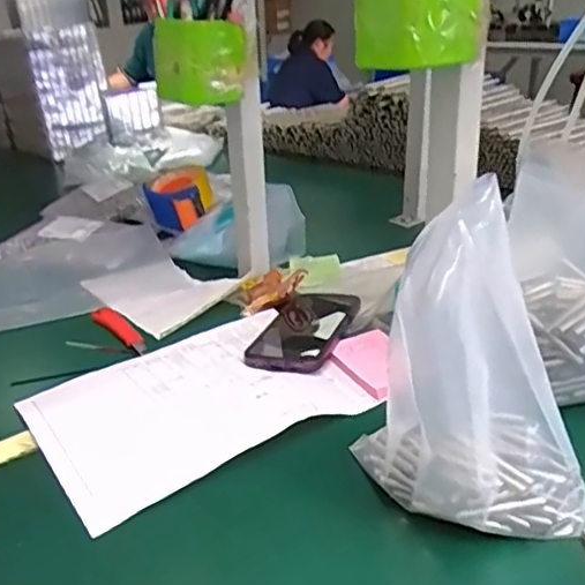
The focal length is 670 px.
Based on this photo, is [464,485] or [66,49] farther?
[66,49]

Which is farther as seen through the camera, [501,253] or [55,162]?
[55,162]

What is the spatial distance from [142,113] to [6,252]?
3.596 ft

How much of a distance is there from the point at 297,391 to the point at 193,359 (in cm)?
13.6

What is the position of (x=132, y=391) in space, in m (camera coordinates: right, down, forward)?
(-0.154, 0.095, 0.630)

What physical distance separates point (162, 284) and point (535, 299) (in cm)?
49.1

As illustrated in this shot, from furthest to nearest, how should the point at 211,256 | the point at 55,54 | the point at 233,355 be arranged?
the point at 55,54, the point at 211,256, the point at 233,355

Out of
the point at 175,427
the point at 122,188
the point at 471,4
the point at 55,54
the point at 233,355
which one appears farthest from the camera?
the point at 55,54

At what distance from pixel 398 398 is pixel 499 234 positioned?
5.19 inches

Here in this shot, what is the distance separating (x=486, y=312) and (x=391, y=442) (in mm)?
124

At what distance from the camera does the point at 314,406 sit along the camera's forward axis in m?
0.571

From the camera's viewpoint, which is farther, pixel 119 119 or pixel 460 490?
pixel 119 119

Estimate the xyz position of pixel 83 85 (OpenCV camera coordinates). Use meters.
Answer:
(-0.575, -0.568, 1.831)

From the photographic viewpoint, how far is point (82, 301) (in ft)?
2.728

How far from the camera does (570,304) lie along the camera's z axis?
21.93 inches

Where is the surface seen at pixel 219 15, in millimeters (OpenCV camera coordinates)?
(-78, -294, 716)

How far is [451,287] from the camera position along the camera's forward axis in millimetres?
403

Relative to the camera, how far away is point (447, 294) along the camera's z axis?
40.4 centimetres

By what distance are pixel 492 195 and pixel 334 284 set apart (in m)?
0.379

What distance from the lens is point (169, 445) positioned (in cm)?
56.7

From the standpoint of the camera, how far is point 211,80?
2.346ft

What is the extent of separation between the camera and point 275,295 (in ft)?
2.506

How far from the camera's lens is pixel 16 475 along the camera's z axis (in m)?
0.523
